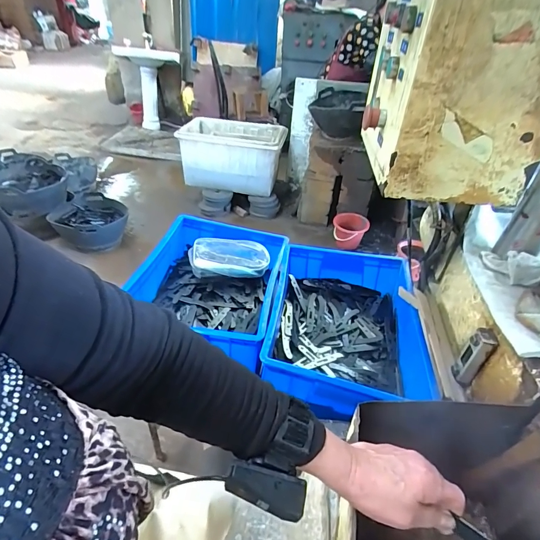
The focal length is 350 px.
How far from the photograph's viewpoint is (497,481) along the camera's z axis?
0.47m

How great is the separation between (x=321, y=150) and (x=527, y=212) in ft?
5.45

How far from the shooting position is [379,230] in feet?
7.19

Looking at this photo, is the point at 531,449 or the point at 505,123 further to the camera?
the point at 505,123

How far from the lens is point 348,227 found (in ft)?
7.04

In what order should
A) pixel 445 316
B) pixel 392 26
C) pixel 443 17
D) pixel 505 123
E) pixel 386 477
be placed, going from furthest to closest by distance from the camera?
pixel 445 316 > pixel 392 26 > pixel 505 123 > pixel 443 17 > pixel 386 477

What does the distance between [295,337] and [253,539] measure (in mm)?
356

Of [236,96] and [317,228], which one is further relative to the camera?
[236,96]

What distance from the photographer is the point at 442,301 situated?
2.459ft

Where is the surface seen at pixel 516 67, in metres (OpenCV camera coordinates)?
(0.295, -0.242, 0.423)

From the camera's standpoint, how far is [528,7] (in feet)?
1.29

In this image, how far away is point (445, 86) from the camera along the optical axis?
446 millimetres

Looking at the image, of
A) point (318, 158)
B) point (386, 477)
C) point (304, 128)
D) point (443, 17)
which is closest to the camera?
point (386, 477)

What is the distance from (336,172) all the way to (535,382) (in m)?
1.80

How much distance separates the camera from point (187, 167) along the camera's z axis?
2191 mm

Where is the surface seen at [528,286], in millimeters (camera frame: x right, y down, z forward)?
(419, 27, 573)

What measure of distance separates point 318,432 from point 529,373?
33.4cm

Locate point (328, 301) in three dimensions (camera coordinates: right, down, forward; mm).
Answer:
(142, 77, 861)

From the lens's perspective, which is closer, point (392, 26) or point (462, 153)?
point (462, 153)

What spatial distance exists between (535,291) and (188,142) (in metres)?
2.08

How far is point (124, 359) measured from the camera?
263mm

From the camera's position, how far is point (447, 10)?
15.18 inches

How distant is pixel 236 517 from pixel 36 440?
18.66 inches
